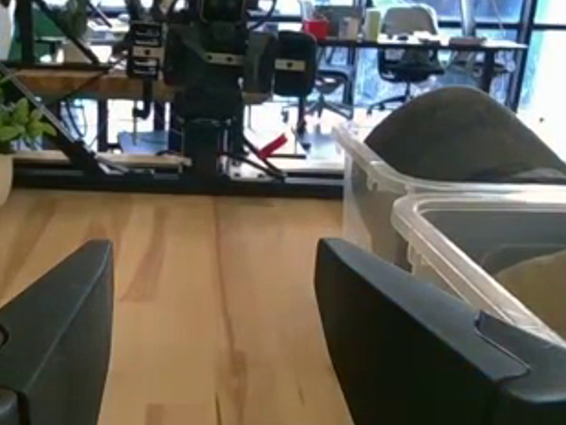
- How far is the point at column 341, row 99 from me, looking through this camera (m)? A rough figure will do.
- Roughly 3.96 m.
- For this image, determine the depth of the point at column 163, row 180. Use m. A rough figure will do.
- Looks like 0.76 m.
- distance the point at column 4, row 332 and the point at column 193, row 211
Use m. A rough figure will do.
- It's about 0.65 m.
